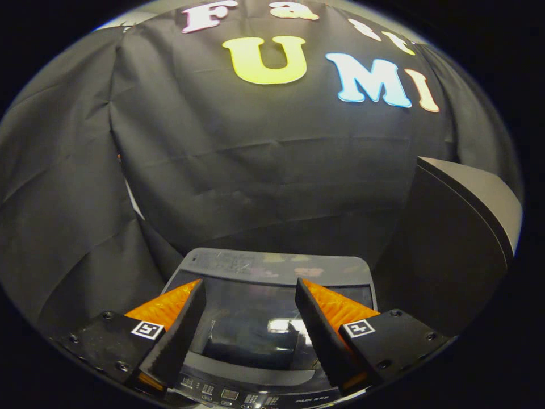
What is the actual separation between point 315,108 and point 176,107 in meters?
0.513

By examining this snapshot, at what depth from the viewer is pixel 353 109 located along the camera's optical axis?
0.610 meters

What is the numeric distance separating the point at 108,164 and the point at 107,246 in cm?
32.4

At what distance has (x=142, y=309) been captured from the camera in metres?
0.073

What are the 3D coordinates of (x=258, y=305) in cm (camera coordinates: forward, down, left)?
(25.2, 18.2, 1.9)

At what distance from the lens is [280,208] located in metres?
0.754

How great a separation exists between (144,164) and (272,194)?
1.652 ft

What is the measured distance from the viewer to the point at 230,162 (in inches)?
25.79

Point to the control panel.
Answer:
(248,395)

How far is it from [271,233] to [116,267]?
64.9 centimetres

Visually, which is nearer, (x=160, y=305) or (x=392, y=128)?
(x=160, y=305)

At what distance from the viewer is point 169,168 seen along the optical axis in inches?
22.98

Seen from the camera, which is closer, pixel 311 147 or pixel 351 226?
pixel 311 147

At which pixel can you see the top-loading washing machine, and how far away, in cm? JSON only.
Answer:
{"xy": [277, 264], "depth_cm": 31.4}

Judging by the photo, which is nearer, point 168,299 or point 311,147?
point 168,299

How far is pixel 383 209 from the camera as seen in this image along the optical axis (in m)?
0.780

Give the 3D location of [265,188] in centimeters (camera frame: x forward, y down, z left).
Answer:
(71.6, -6.9, 2.4)

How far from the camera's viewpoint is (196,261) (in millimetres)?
318

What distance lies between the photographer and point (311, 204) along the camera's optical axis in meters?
0.761
